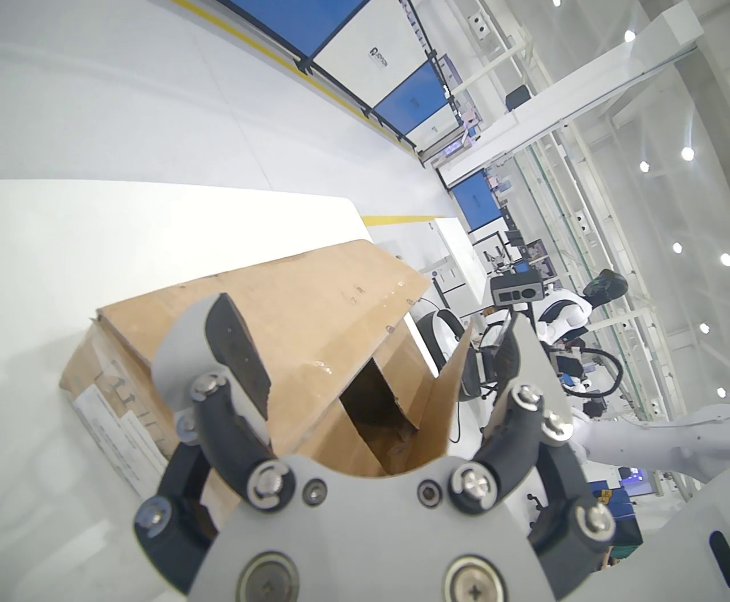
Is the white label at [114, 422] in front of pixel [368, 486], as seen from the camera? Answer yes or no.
no

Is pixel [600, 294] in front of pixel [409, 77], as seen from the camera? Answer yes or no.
yes

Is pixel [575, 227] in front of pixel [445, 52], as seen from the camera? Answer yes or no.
no

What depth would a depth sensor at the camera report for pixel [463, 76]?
4.75 meters

